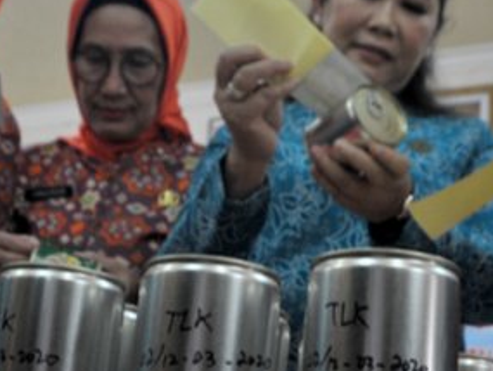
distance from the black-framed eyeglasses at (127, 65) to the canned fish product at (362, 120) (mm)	733
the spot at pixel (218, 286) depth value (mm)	932
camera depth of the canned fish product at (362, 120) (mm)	1233
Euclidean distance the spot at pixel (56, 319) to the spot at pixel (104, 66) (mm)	970
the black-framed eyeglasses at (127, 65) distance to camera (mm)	1906
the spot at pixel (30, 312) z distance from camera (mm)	984
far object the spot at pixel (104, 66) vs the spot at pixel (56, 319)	spot at pixel (104, 66)
